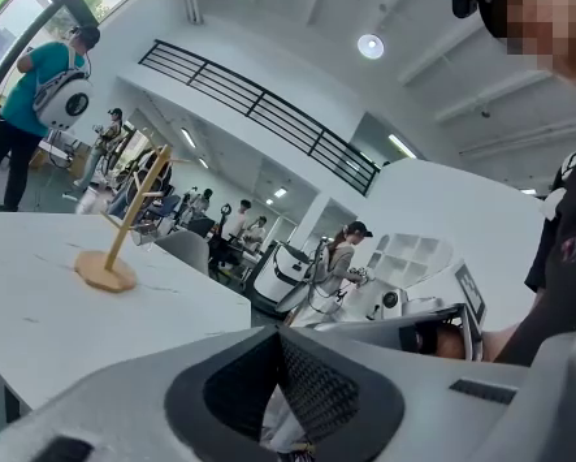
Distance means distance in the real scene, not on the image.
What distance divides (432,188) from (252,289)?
10.080 ft

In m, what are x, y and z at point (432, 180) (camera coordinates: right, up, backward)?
(2.211, 0.767, -2.596)

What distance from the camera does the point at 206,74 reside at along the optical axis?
10.897 feet

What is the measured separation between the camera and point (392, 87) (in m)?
3.396

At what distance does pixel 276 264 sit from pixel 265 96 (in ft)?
11.084

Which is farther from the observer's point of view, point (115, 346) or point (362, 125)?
point (362, 125)

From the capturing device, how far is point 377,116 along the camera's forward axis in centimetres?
388.2

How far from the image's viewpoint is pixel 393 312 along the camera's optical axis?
0.180 metres

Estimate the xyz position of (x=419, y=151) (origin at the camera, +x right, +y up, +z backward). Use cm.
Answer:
(304.4, 181.6, -390.7)

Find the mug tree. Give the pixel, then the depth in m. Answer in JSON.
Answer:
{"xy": [124, 225], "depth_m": 0.365}

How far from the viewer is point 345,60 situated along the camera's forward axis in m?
3.296

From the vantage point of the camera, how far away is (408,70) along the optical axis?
2.934 m

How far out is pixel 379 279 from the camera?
2.363 m

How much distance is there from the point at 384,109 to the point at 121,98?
19.535 ft

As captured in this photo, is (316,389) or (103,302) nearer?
(316,389)

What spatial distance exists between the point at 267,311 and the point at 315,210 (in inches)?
87.40

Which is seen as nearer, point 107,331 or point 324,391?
point 324,391

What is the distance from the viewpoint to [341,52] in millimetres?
3197
